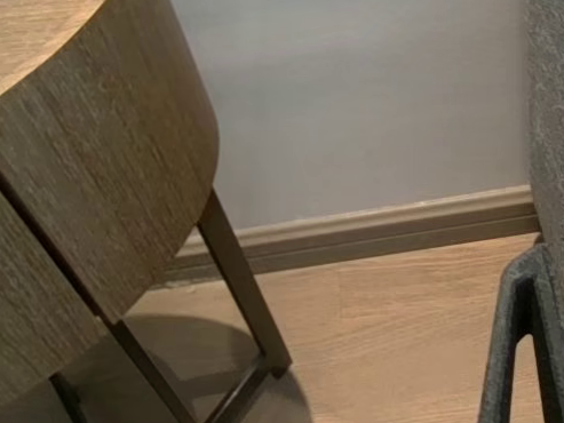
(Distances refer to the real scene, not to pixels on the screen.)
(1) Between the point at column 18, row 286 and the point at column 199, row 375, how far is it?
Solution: It comes to 26.6 inches.
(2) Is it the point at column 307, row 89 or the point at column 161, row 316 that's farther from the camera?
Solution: The more distant is the point at column 161, row 316.
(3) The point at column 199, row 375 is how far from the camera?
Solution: It's about 41.7 inches away.
